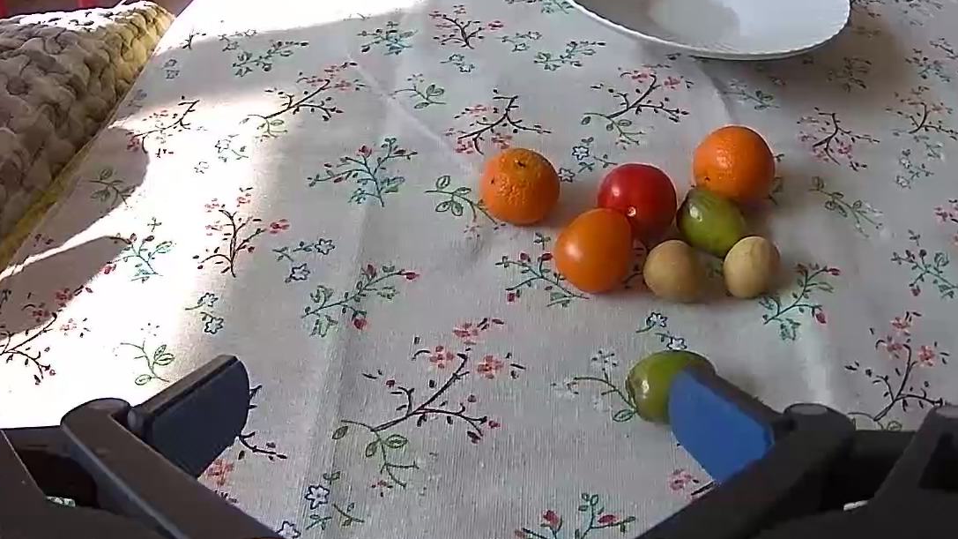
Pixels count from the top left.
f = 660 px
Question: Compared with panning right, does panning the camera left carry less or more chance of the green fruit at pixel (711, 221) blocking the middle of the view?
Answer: less

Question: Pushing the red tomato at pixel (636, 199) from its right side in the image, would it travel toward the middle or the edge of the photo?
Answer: the middle

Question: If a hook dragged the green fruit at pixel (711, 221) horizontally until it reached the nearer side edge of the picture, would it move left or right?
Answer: right

